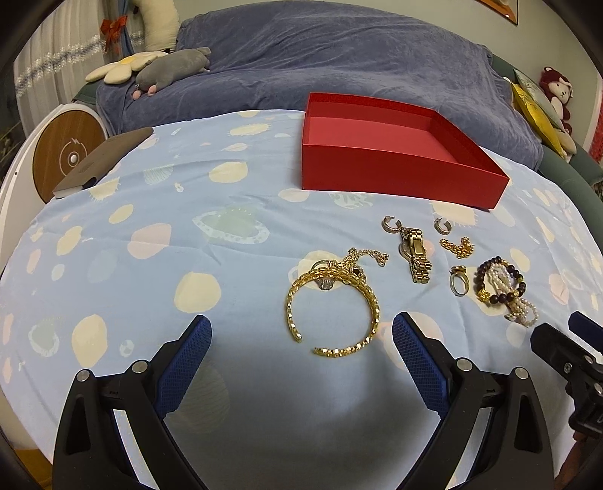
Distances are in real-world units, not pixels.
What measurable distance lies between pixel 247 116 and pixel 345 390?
1.406 ft

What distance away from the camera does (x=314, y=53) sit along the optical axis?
82.9 cm

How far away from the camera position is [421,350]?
0.262ft

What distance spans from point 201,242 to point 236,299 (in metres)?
0.063

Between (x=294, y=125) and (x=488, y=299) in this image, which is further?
(x=294, y=125)

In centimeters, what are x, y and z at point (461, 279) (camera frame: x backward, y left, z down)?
(-15.7, -12.8, 2.1)

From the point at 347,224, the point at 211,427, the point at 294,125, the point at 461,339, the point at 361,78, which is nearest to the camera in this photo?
the point at 211,427

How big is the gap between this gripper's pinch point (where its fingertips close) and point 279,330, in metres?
0.018

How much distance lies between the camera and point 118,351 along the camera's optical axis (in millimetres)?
114

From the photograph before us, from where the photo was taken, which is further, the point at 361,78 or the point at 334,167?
the point at 361,78

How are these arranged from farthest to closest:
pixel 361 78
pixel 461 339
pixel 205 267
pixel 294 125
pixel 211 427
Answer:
1. pixel 361 78
2. pixel 294 125
3. pixel 205 267
4. pixel 461 339
5. pixel 211 427

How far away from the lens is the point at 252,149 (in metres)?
0.278

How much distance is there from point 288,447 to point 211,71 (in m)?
1.481

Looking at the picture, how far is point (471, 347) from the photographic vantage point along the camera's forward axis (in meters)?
0.121

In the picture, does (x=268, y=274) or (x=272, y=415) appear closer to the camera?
(x=272, y=415)

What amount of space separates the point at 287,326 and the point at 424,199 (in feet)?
0.621

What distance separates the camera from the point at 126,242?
0.176m

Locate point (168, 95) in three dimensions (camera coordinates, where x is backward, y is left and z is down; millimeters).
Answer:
(-691, 564, -664)

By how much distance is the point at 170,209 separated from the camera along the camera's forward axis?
8.04 inches

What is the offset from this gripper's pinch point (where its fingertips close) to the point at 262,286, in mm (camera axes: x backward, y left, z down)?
(-23, 27, -13)

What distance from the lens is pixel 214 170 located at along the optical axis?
9.68 inches

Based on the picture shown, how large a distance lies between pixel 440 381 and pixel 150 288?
18.4 cm

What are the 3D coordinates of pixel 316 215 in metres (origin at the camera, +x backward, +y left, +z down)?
(-0.198, -0.011, -0.032)

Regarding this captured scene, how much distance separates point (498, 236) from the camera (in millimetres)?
192

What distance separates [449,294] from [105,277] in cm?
28.4

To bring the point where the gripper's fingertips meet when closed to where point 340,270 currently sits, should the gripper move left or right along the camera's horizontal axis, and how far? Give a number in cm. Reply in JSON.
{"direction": "right", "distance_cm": 2.6}

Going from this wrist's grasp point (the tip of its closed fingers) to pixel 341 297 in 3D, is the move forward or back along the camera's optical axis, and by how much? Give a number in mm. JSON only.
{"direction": "forward", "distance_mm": 19}
